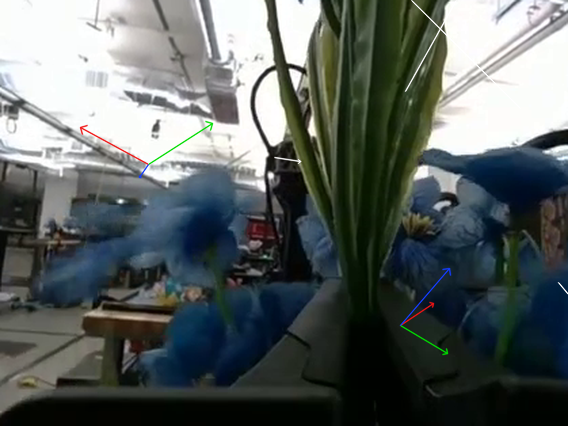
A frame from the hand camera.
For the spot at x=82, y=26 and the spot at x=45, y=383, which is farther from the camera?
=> the spot at x=82, y=26
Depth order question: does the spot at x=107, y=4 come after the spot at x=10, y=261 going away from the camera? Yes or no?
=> no
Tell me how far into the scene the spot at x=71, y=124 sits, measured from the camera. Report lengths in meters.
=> 5.45m
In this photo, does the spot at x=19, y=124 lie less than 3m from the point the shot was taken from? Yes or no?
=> no
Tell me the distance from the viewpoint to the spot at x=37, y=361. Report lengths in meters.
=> 3.71m
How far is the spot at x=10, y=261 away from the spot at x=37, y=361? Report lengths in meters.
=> 2.04m
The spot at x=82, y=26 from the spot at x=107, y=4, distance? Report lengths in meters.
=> 0.52m
